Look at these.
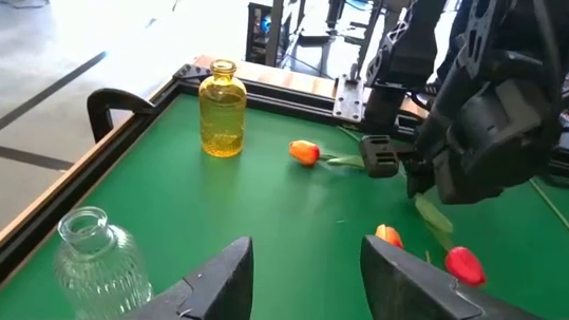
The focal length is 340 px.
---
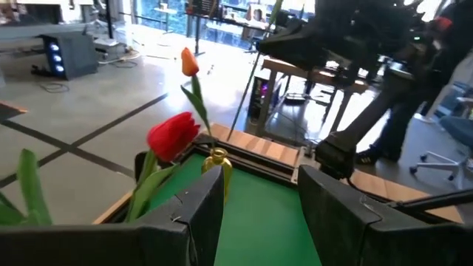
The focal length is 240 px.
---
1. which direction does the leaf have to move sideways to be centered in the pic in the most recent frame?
right
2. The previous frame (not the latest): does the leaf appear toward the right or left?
right
